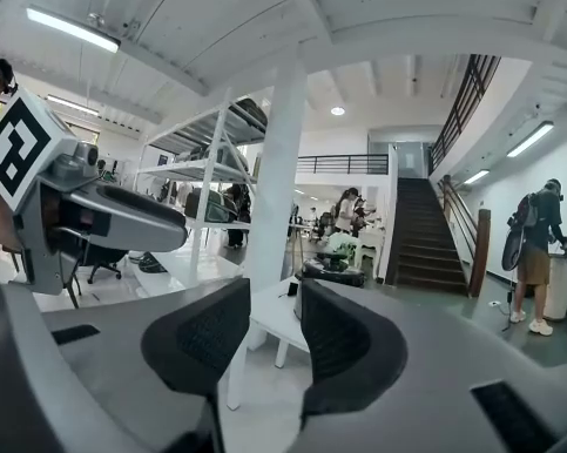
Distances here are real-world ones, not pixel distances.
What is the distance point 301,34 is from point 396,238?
2.973 meters

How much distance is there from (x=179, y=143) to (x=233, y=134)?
0.863 m

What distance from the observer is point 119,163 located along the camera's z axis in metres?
3.686

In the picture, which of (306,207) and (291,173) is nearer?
(291,173)

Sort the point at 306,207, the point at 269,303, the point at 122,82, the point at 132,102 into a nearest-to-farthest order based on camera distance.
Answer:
1. the point at 269,303
2. the point at 122,82
3. the point at 132,102
4. the point at 306,207

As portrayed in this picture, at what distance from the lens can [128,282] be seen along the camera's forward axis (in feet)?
5.937

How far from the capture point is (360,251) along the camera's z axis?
3211mm

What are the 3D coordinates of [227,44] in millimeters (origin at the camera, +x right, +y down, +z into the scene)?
(-601, -1958, 1247)

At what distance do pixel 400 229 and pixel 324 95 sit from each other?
21.745ft

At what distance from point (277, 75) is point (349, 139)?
6.760m

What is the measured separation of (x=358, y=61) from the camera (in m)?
1.157

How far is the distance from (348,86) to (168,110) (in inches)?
255.47

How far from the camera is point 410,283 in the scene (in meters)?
2.548

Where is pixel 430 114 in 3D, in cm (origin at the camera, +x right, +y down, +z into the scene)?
(577.7, -397.8, 487.4)

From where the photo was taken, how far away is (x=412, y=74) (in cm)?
391.6

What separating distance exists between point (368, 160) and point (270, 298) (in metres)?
7.375

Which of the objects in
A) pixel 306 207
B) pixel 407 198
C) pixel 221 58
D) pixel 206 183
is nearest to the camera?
pixel 206 183

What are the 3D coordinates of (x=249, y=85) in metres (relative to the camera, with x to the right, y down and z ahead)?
(-0.402, -1.701, 1.701)

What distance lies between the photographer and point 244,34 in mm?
1129

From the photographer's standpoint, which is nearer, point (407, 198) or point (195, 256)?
point (195, 256)

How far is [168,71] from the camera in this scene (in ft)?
4.887

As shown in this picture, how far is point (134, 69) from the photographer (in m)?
1.475

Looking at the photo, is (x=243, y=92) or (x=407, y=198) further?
(x=407, y=198)
